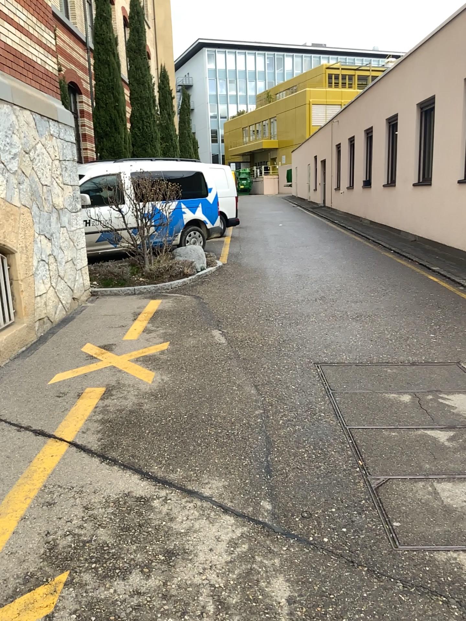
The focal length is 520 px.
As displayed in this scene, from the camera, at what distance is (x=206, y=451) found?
297cm

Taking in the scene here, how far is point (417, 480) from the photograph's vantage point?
105 inches

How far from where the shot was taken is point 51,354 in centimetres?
464

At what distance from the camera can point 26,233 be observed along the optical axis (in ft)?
15.9

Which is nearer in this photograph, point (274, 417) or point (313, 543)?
point (313, 543)

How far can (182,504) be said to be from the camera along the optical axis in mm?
2477

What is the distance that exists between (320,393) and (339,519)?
4.80ft

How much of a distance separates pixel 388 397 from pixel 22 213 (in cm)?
358

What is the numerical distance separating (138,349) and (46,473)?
79.9 inches

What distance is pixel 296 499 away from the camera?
252 cm

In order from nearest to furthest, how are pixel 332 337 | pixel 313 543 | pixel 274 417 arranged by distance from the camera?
pixel 313 543 → pixel 274 417 → pixel 332 337

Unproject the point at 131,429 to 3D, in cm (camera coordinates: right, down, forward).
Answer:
(-63, 79, 323)

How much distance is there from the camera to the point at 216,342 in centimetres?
494

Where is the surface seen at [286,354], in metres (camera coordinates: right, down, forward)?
(0.48, 0.45, 4.57)

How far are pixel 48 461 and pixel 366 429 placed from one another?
1.89 m

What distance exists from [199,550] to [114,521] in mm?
438

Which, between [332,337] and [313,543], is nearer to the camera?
[313,543]

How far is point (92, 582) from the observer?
6.56 feet

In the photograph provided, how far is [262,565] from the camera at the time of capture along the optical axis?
6.87ft

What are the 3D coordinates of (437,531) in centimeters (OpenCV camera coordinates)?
(90, 100, 228)

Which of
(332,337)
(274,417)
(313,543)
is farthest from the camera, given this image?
(332,337)

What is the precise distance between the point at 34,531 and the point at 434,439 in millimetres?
2246
